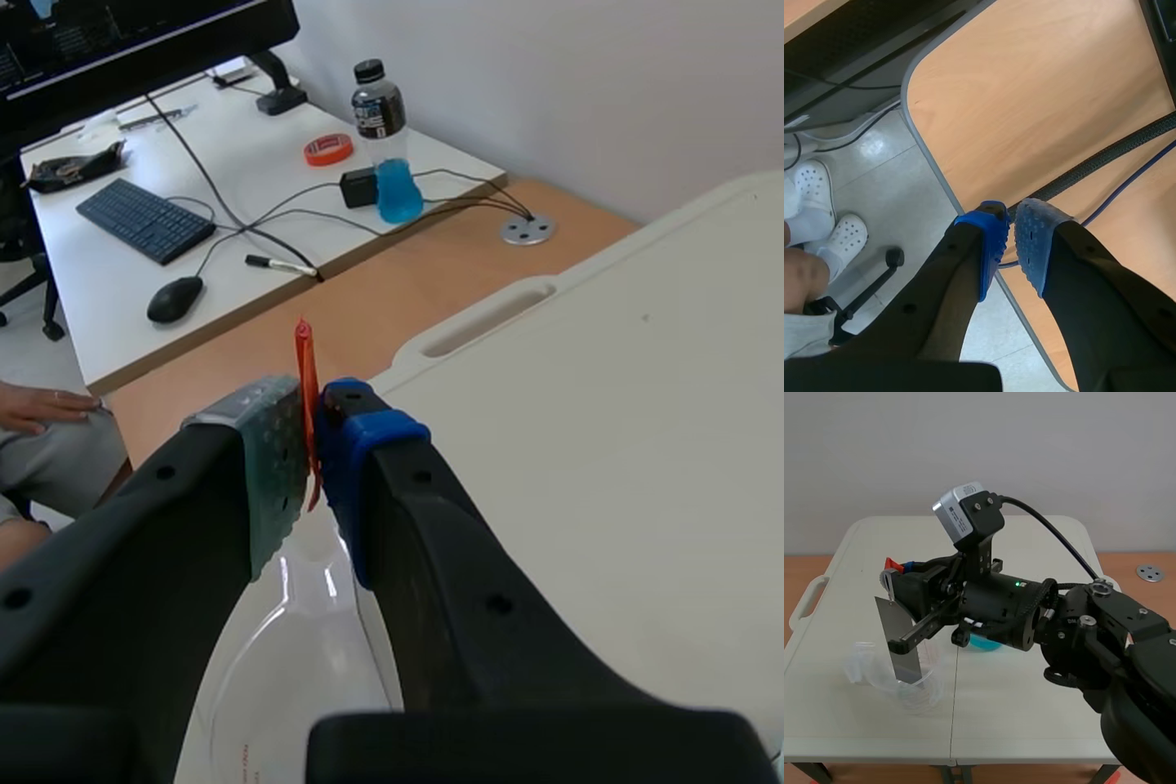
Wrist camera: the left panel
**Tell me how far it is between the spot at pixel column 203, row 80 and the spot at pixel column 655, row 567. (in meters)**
Best guess: 1.794 m.

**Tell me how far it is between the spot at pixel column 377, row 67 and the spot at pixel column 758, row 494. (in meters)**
Best guess: 0.718 m.

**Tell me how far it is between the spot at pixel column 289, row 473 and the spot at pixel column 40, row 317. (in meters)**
Best guess: 2.627 m.

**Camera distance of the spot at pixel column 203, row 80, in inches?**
Maybe 66.7 in.

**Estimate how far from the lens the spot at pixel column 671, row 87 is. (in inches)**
I'd estimate 27.2 in.

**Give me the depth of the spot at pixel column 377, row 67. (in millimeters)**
It's 814 mm away.

